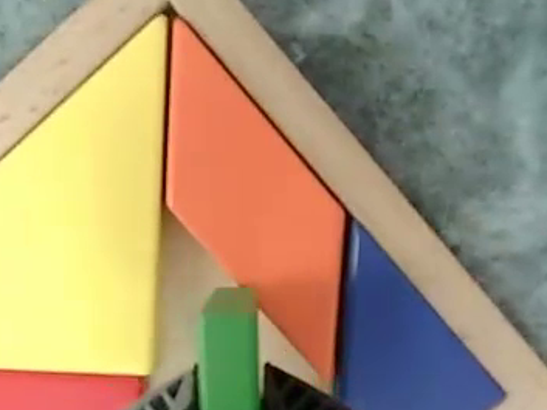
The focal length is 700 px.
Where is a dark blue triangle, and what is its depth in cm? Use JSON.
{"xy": [403, 347], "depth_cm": 14.2}
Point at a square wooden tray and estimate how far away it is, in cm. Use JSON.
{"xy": [301, 130], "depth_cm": 13.3}
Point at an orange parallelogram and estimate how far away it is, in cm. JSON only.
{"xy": [256, 194], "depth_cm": 13.5}
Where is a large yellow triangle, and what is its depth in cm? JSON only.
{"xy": [56, 254], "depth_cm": 13.4}
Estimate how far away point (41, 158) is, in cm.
13.2
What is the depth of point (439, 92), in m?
0.143
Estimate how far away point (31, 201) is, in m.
0.133
